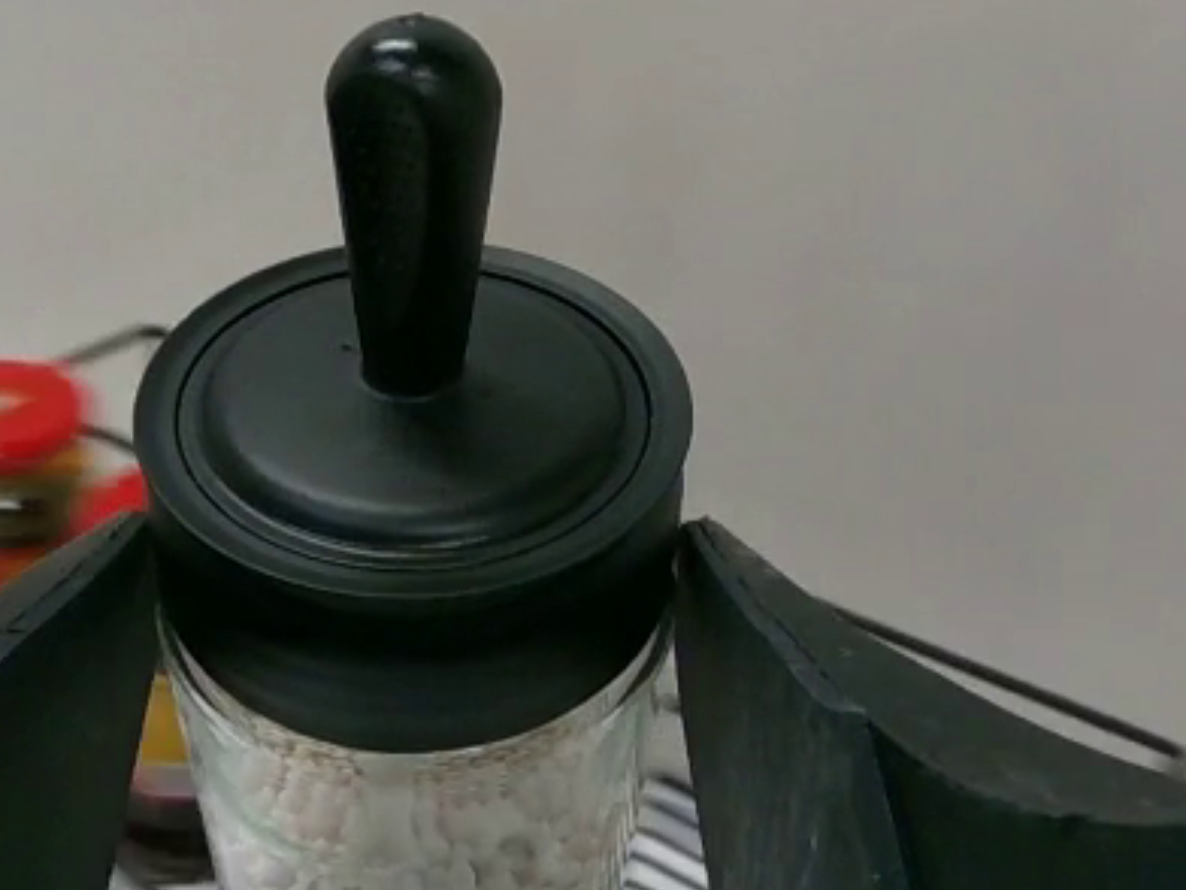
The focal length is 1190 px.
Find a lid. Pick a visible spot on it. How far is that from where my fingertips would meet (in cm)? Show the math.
Where the fingertips would meet: at (412, 546), depth: about 14.9 cm
Lid: at (416, 434), depth: about 12.5 cm
Ahead = object depth - fingertip depth = 12.5 - 14.9 = -2.4 cm
Right of the fingertips: about 0.1 cm
Down from the fingertips: about -1.5 cm
Straight-line distance = sqrt(ahead^2 + right^2 + down^2) = sqrt((-2.4)^2 + 0.1^2 + (-1.5)^2) = 2.8 cm
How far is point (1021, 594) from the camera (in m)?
0.53
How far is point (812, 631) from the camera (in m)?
0.10
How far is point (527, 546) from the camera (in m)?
0.12
